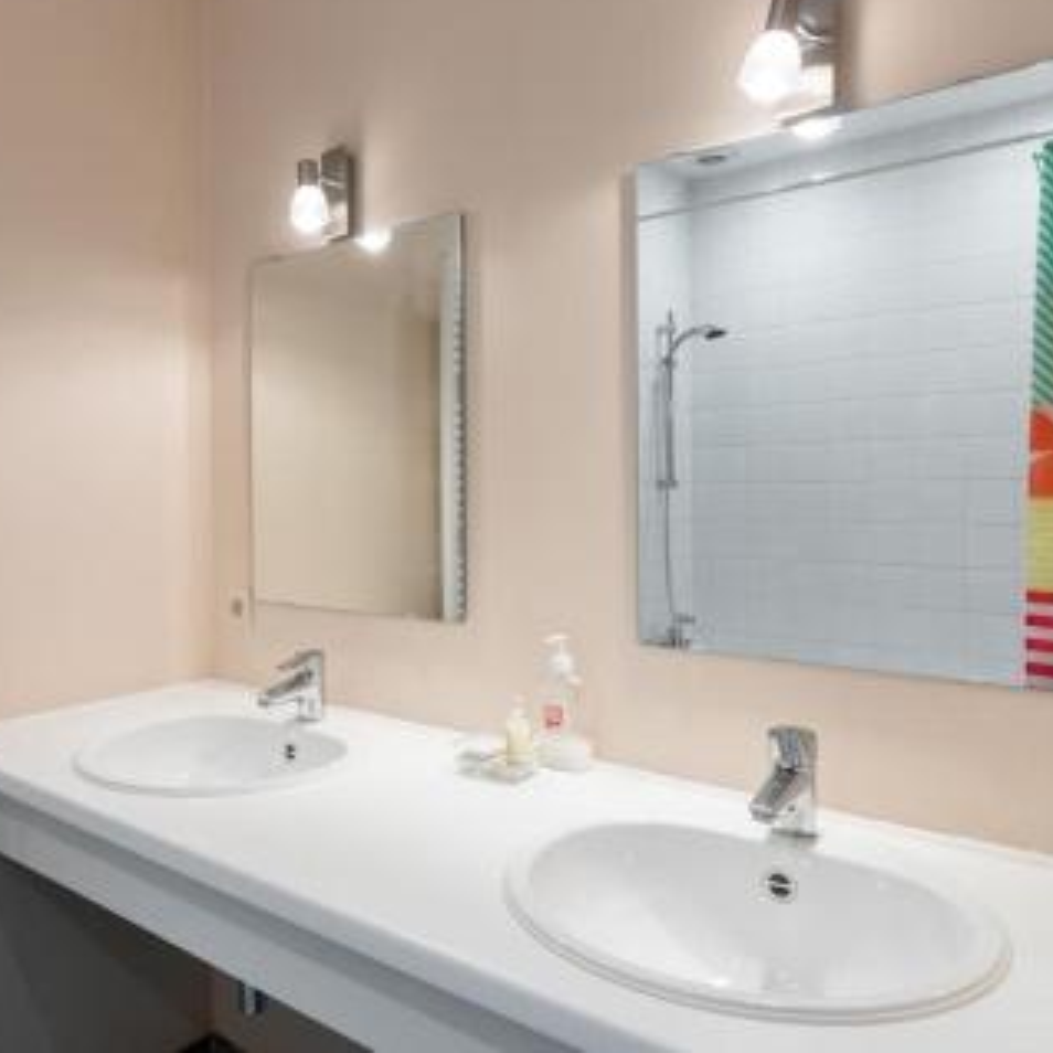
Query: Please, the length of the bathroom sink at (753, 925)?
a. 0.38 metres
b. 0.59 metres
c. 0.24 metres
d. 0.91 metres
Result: b
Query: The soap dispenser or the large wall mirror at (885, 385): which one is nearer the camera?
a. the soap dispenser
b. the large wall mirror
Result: b
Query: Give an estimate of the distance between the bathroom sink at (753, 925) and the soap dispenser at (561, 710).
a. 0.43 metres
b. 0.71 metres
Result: a
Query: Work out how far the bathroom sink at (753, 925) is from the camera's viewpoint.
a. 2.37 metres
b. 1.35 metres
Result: b
